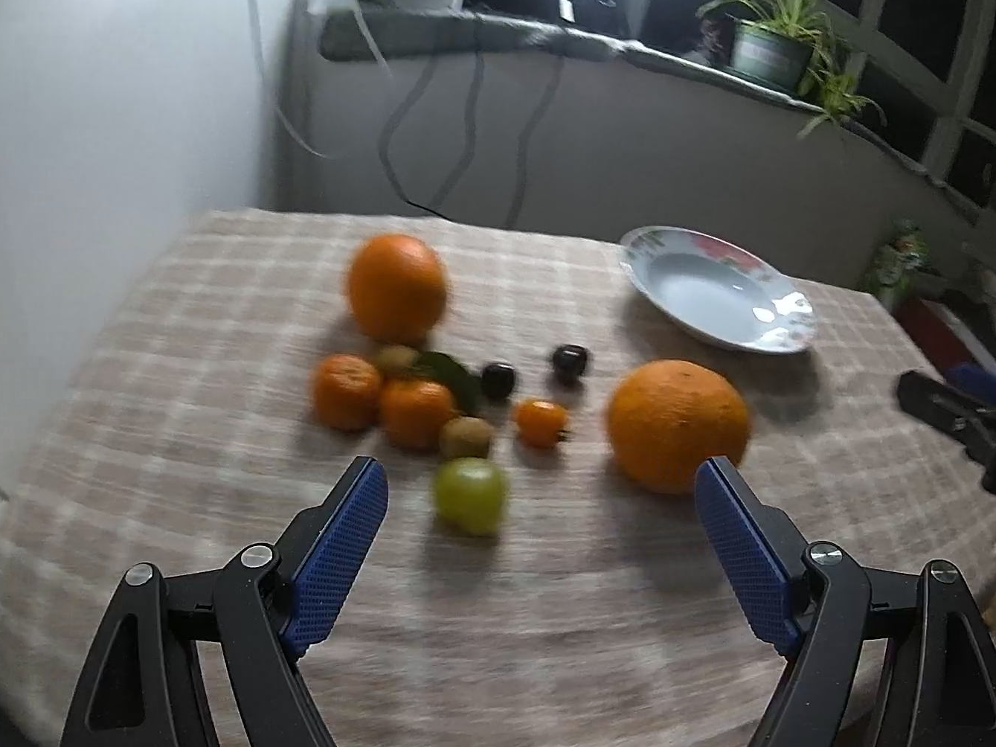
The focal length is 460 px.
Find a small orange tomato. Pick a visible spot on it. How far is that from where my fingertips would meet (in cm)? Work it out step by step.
Where the fingertips would meet: at (540, 457), depth ≈ 13.1 cm
Small orange tomato: at (540, 422), depth ≈ 23.0 cm
Ahead = object depth - fingertip depth = 23.0 - 13.1 = 9.9 cm
Right of the fingertips ≈ 0.0 cm
Down from the fingertips ≈ 0.8 cm
Straight-line distance = √(ahead² + right² + down²) = √(9.9² + 0.0² + 0.8²) = 9.9 cm
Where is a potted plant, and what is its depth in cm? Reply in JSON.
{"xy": [779, 50], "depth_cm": 59.5}
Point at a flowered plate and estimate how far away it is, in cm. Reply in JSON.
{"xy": [709, 285], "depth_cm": 40.0}
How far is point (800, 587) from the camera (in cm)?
6.4
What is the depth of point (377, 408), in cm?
22.1
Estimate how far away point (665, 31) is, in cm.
114.0
